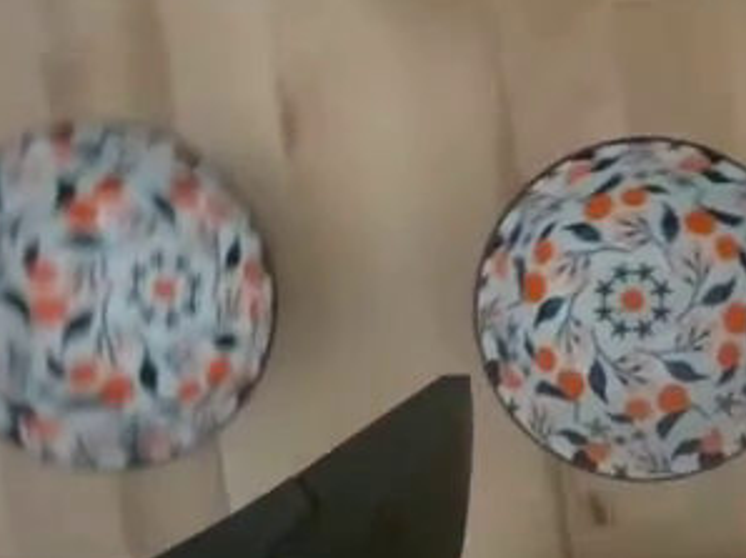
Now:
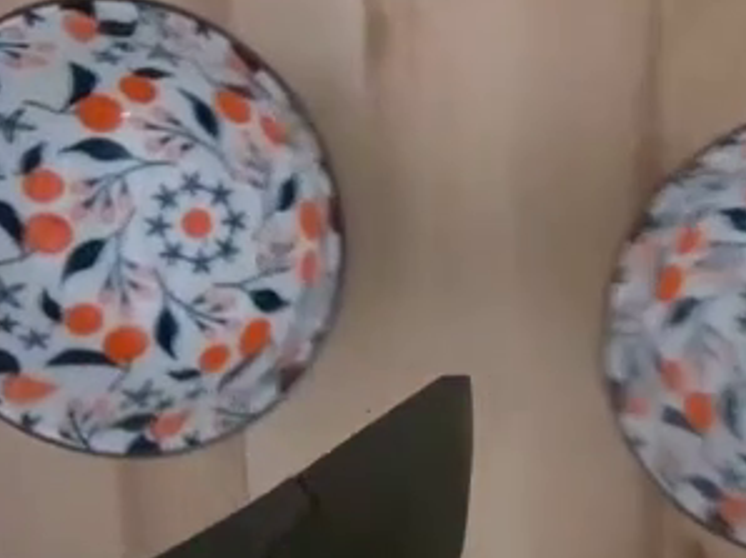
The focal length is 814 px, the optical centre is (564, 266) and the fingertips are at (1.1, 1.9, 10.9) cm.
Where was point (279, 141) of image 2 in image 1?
[220, 216]
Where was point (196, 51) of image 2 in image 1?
[149, 159]
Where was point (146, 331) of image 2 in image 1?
[132, 377]
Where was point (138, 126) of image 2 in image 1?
[112, 220]
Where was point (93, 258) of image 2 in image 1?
[86, 326]
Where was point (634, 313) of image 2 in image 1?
[503, 311]
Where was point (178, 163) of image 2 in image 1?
[145, 244]
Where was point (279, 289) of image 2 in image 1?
[234, 332]
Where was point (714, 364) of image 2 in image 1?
[580, 346]
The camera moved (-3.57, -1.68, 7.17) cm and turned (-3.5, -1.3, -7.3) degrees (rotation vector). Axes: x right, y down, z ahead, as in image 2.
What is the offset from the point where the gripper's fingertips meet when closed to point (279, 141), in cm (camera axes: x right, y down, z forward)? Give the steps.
Same point in image 1: (220, 216)
Lens distortion: small
Corrected for the turn = (220, 216) rotated by (3.5, 1.3, 7.3) degrees = (251, 124)
Parallax in x = 251 - 279 = -28 px
Pixels from centre = 251 - 564 = -313 px
Depth = (focal length * move right - pixels from centre * move ahead) / parallax = (814 * (-3.57) - (-313) * 7.17) / (-28) = (-2905.98 - (-2244.21)) / (-28) = -661.77 / (-28) = 23.6 cm
Right of the camera = (x - centre x) * depth / focal length = (279 - 564) * 23.6 / 814 = -8.3 cm
Down from the camera = (y - centre y) * depth / focal length = (141 - 266) * 23.6 / 814 = -3.6 cm
From the fingertips = (right, down, depth) - fingertips = (-8.3, -3.6, 23.6) - (1.1, 1.9, 10.9) = (-9.4, -5.5, 12.7) cm
Between the fingers? no
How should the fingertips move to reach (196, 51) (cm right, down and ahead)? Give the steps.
Same point in image 1: (149, 159)
Lens distortion: small
Corrected for the turn = (149, 159) rotated by (3.5, 1.3, 7.3) degrees = (187, 59)
Parallax in x = 187 - 196 = -9 px, too small to triangulate
Depth ~ 21.5 cm
Right of the camera = (x - centre x) * depth / focal length = (196 - 564) * 21.5 / 814 = -9.7 cm
Down from the camera = (y - centre y) * depth / focal length = (51 - 266) * 21.5 / 814 = -5.7 cm
From the fingertips = (right, down, depth) - fingertips = (-9.7, -5.7, 21.5) - (1.1, 1.9, 10.9) = (-10.8, -7.6, 10.6) cm
Between the fingers? no
